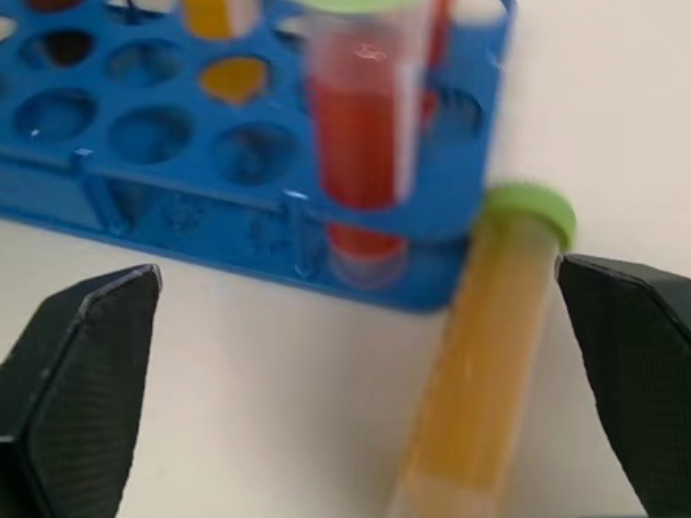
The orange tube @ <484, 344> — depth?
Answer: It's roughly 180 mm from the lens.
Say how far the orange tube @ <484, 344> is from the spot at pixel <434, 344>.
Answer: About 24 mm.
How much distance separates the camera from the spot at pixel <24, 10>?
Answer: It's 232 mm away.
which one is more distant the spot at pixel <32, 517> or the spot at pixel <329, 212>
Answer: That would be the spot at pixel <329, 212>.
